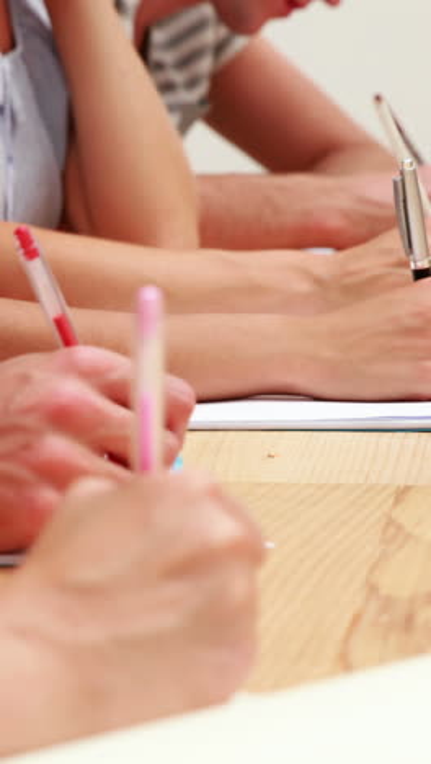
Prompt: Is the red pen seen at x=44, y=286 or the pen clip seen at x=402, y=214 the nearer one?
Response: red pen

Prompt: Length of the pen clip seen at x=402, y=214 (longest side) in inches?
Response: 2

Prompt: Is the red pen seen at x=44, y=286 small enough across to fit a 1 inch opening?
Response: Yes.

